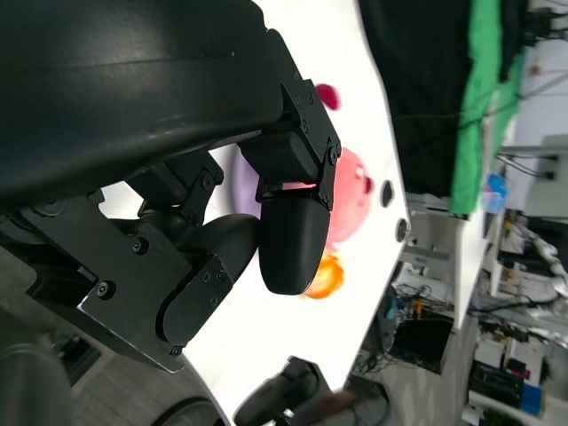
If you measured from the camera, would the point at x=349, y=48 or the point at x=501, y=112 be closer?
A: the point at x=349, y=48 B: the point at x=501, y=112
-> A: the point at x=349, y=48
Compared with the point at x=193, y=267, is the point at x=433, y=108 closer to the camera?
A: Yes B: No
-> B: No
depth of the point at x=482, y=201 relative to the point at x=216, y=90, how much more
A: 77.3 cm B: 125.4 cm
-> B: 125.4 cm
the depth at the point at x=508, y=12?
A: 191.0 cm B: 93.2 cm
-> B: 93.2 cm
Distance from the point at x=216, y=90 to the point at x=433, y=108?
A: 148.5 cm B: 94.4 cm
-> B: 94.4 cm
how far is it the point at x=482, y=201 to the point at x=349, y=48
A: 56.1 cm B: 103.5 cm C: 352.6 cm D: 191.0 cm
-> B: 103.5 cm
